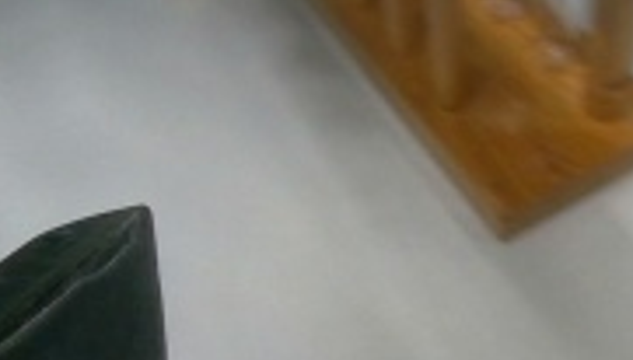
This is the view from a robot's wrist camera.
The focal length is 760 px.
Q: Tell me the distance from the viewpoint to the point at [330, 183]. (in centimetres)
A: Approx. 24.4 centimetres
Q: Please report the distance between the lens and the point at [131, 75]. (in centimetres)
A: Approx. 29.3 centimetres
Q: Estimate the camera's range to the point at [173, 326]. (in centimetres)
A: Approx. 22.2 centimetres
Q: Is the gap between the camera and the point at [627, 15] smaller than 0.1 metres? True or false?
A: False
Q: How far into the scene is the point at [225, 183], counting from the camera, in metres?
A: Approx. 0.252 metres
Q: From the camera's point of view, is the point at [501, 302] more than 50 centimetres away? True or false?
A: False
